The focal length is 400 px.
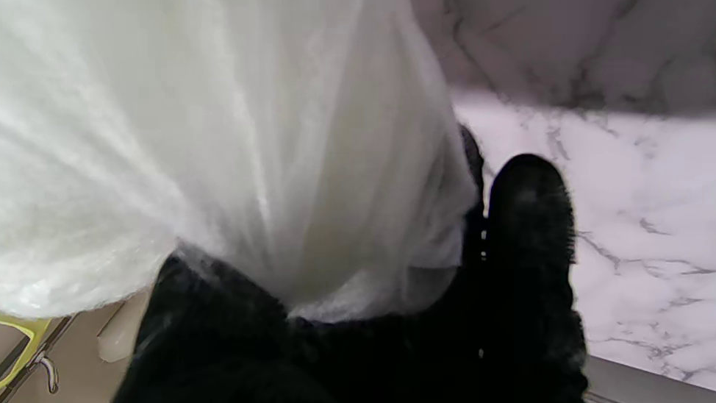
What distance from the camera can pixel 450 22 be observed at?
5.72 inches

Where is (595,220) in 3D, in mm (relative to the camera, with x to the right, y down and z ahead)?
(120, 10, 208)

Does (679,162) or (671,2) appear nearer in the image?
(671,2)

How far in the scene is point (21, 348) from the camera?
0.484 meters

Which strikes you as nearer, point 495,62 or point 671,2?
point 671,2

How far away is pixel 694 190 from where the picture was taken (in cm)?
17.1

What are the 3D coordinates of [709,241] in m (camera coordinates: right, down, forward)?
(0.165, 0.019, 0.193)

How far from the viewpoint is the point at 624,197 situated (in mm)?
188

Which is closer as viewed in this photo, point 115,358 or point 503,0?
point 503,0

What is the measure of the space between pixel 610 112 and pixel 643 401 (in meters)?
0.375

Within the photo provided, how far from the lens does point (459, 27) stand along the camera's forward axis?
0.146 metres

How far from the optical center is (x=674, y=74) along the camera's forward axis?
0.135 meters

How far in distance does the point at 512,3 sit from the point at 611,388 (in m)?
0.418

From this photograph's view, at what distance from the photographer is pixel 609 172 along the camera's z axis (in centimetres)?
17.8

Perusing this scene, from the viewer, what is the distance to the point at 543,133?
17.3 cm

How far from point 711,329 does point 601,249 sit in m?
0.109

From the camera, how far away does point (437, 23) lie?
147 mm

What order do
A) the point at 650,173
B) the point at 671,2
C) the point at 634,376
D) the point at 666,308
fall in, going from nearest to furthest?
the point at 671,2 → the point at 650,173 → the point at 666,308 → the point at 634,376

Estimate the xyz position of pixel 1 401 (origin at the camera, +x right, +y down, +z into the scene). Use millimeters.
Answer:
(-428, 240, 445)

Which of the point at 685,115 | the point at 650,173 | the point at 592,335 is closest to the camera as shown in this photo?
the point at 685,115

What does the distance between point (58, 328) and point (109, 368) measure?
10.4cm

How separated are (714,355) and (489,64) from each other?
0.287 metres
